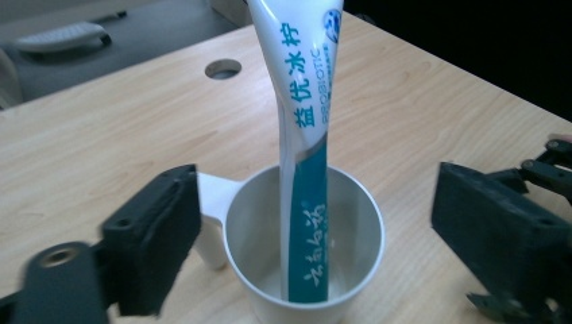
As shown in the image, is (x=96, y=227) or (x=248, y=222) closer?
(x=248, y=222)

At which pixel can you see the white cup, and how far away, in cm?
(351,236), 16.9 cm

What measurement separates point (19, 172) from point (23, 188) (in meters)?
0.025

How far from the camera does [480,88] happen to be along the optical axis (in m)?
0.350

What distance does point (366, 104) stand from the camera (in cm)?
33.9

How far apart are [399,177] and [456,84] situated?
173 millimetres

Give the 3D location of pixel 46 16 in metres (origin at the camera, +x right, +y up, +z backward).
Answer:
(-0.855, 0.518, -1.038)

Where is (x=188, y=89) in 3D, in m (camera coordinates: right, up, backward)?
(-0.122, 0.090, -0.364)

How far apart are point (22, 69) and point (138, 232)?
1.960 meters

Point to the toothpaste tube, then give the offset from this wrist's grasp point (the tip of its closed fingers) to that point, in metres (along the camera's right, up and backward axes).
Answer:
[304,168], offset (-0.002, 0.005, -0.006)

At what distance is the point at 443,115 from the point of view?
32.2cm

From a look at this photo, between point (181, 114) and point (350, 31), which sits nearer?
point (181, 114)

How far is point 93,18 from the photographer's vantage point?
1116 mm

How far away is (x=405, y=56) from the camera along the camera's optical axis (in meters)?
0.400

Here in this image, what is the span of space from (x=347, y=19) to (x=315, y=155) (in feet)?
1.415

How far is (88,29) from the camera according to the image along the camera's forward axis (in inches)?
59.64

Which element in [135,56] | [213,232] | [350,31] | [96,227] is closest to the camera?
[213,232]

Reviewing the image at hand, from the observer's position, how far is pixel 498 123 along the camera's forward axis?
311mm

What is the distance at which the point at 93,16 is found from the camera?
43.84 inches
